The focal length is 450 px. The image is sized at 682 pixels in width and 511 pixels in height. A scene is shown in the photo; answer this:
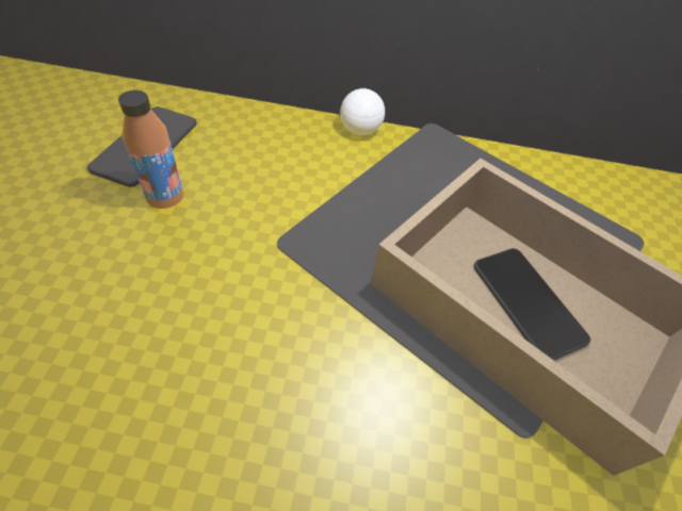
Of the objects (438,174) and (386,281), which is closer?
(386,281)

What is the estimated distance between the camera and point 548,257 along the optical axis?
1.874 ft

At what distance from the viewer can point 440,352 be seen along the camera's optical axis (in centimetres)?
48.7

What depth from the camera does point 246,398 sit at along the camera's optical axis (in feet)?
1.458

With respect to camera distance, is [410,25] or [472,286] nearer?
[472,286]

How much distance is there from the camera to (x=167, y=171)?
547 mm

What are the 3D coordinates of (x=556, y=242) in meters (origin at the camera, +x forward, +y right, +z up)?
(0.550, 0.261, 0.016)

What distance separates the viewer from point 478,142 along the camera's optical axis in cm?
71.6

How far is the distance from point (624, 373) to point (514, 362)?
152 mm

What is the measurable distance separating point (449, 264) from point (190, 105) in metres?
0.474

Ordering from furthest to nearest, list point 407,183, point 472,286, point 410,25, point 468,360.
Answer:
point 410,25
point 407,183
point 472,286
point 468,360

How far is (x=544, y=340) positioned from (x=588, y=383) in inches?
2.36

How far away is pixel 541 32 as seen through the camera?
0.870 m

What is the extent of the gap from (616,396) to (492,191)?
0.266 metres

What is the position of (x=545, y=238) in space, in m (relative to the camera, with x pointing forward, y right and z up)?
(0.559, 0.251, 0.020)

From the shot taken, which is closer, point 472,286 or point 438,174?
point 472,286

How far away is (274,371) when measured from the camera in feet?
1.521

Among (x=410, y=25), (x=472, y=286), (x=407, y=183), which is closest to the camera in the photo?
(x=472, y=286)

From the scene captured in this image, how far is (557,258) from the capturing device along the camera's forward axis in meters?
0.562

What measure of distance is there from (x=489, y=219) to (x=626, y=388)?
0.247 meters

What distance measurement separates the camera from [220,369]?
0.460 metres

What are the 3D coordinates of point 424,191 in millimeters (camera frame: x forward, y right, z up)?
(636, 117, 90)

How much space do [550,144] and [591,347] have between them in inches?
27.34
